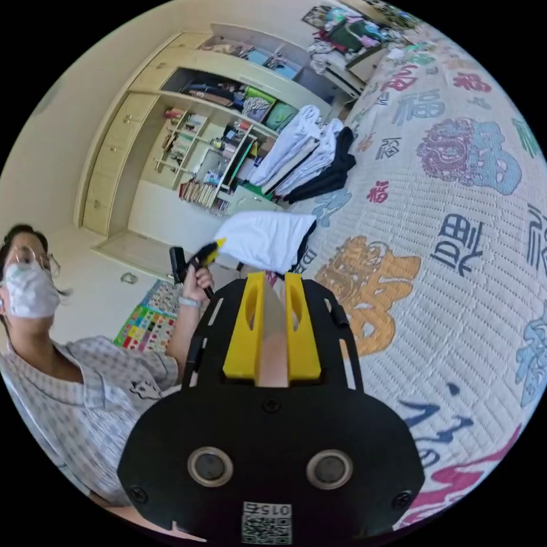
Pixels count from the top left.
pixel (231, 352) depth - 6.5 centimetres.
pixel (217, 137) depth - 193.5 centimetres.
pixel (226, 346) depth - 6.7 centimetres.
